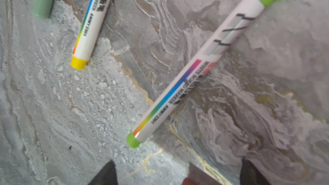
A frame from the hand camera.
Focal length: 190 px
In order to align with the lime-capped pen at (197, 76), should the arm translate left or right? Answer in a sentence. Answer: I'd say right.
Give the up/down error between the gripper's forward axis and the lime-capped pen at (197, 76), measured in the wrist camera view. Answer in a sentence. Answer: Go 0.04 m up.
